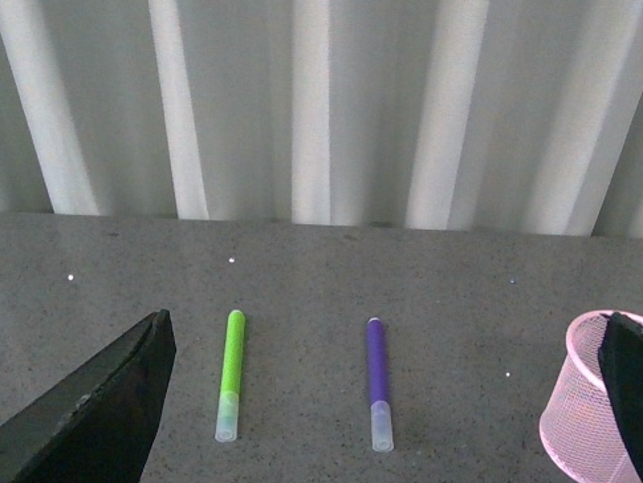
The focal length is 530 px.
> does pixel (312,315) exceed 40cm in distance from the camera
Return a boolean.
True
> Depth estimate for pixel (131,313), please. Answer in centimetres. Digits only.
52.1
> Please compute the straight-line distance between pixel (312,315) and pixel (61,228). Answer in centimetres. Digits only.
34.0
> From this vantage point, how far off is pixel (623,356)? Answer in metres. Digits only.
0.092
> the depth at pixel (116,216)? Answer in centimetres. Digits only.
66.8
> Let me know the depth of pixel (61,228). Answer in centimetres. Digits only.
64.5
